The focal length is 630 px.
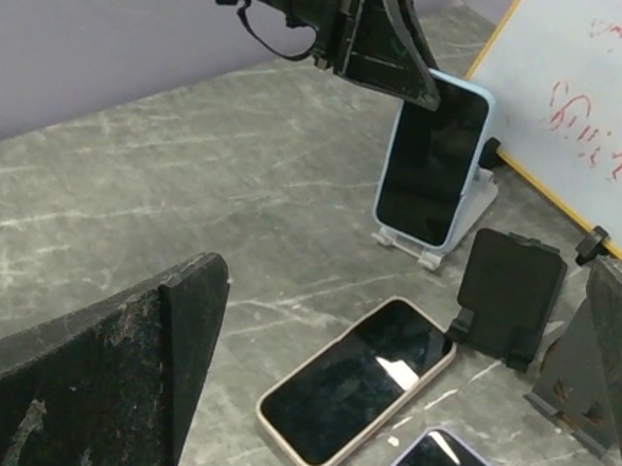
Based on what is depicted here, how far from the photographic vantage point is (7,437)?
83mm

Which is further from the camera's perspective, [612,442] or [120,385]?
[612,442]

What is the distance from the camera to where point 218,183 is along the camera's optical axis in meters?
0.666

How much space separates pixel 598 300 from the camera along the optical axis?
0.132 metres

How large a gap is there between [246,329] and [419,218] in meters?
0.170

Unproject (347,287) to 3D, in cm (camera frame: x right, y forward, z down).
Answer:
(3.4, 55.9, 4.8)

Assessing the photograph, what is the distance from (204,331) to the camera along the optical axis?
144 millimetres

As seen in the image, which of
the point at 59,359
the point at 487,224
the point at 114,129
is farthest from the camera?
the point at 114,129

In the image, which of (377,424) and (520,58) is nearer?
(377,424)

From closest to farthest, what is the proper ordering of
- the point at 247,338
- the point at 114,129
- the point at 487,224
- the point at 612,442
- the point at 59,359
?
1. the point at 59,359
2. the point at 612,442
3. the point at 247,338
4. the point at 487,224
5. the point at 114,129

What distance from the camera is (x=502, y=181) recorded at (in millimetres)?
632

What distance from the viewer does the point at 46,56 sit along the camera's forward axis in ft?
2.396

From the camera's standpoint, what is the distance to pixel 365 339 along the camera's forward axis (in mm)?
507

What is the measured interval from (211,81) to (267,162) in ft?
0.573

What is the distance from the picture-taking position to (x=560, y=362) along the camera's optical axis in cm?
44.6

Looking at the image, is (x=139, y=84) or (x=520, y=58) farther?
(x=139, y=84)

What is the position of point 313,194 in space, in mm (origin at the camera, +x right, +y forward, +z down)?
(5, 643, -40)

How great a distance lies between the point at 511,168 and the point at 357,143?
0.564 feet

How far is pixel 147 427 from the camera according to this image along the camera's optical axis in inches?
4.65

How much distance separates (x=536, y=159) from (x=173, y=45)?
1.484 ft

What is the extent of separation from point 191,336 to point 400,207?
1.351 ft

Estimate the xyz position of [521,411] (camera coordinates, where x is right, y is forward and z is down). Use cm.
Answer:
(15.9, 46.1, 13.6)

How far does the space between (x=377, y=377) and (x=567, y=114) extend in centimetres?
31.0
